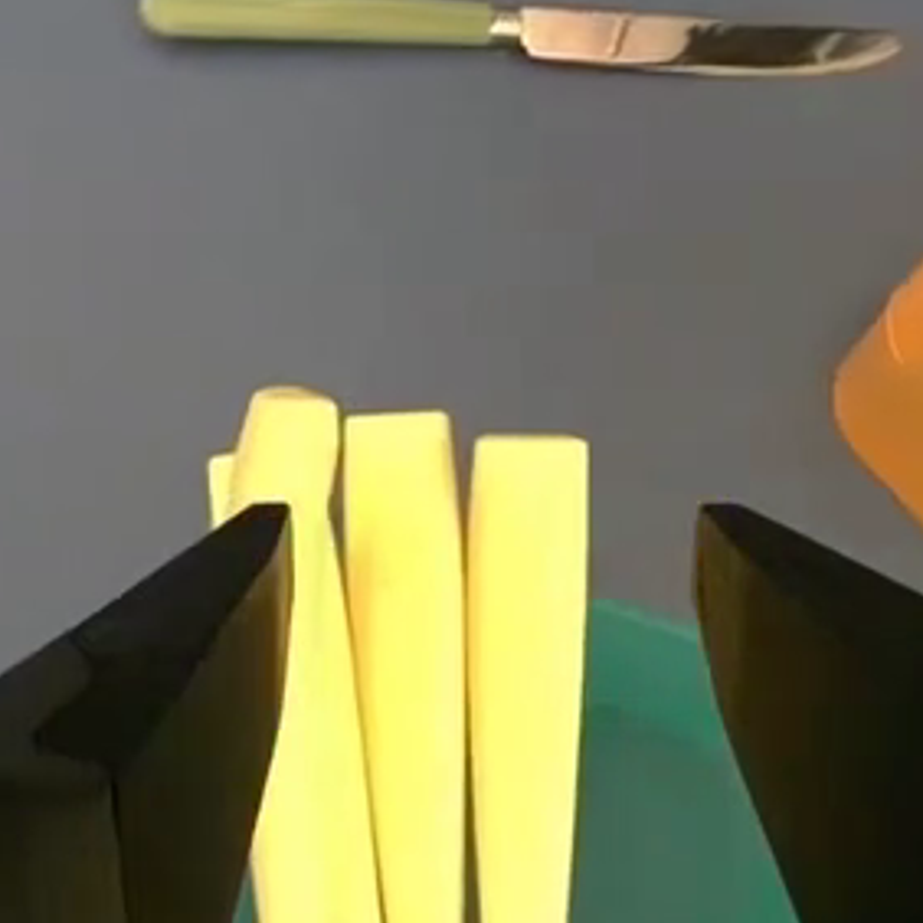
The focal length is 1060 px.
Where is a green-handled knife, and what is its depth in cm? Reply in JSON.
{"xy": [198, 8], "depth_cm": 28.9}
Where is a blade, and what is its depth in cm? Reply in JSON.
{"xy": [574, 37], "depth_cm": 30.5}
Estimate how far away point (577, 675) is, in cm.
17.2
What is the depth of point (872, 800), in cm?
7.4
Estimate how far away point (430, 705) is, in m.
0.165
